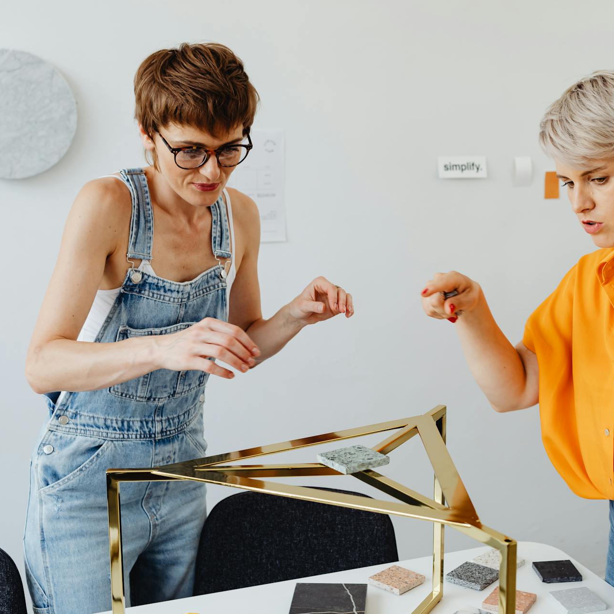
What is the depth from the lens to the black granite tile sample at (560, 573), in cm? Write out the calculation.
Opposite edges: (532, 563), (582, 579)
Real size parallel to the image plane ~ 9.9 cm
Size in the image = sqrt((582 - 532)**2 + (579 - 563)**2) = 52 px
Focal length ~ 790 px
Depth = focal length * real size / size in the image = 790 * 9.9 / 52 = 150.4 cm
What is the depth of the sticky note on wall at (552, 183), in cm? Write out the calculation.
Opposite edges: (551, 171), (551, 199)
Real size parallel to the image plane ~ 10.8 cm
Size in the image = 199 - 171 = 28 px
Depth = focal length * real size / size in the image = 790 * 10.8 / 28 = 304.7 cm
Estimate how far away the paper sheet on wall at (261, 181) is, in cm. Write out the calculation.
Opposite edges: (259, 131), (262, 242)
Real size parallel to the image plane ~ 37.4 cm
Size in the image = sqrt((262 - 259)**2 + (242 - 131)**2) = 111 px
Depth = focal length * real size / size in the image = 790 * 37.4 / 111 = 266.2 cm
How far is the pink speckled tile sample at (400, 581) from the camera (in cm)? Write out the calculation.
Opposite edges: (368, 581), (425, 576)
Real size parallel to the image plane ~ 10.4 cm
Size in the image = sqrt((425 - 368)**2 + (581 - 576)**2) = 57 px
Depth = focal length * real size / size in the image = 790 * 10.4 / 57 = 144.1 cm
